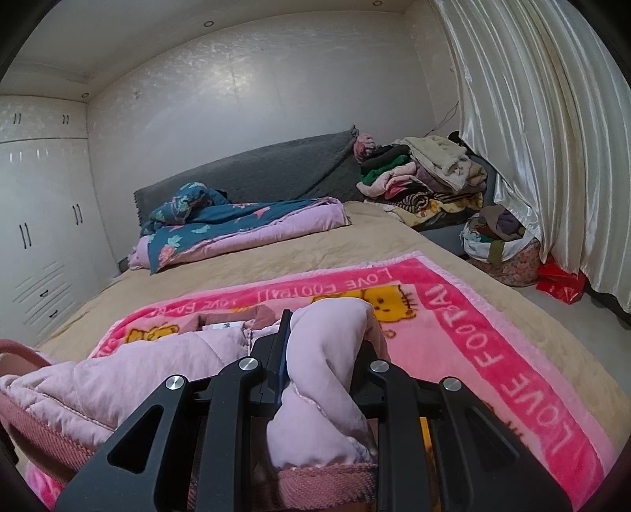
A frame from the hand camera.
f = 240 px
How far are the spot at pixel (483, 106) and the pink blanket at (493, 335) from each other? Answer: 172.4 cm
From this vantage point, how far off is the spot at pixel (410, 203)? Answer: 146.3 cm
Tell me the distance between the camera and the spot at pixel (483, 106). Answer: 115.4 cm
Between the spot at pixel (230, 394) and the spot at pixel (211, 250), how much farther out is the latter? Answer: 117.1 cm
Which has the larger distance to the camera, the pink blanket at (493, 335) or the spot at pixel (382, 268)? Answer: the spot at pixel (382, 268)
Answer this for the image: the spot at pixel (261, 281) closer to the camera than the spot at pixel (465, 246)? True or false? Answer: true
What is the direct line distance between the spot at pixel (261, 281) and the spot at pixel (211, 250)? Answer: 55.3 cm
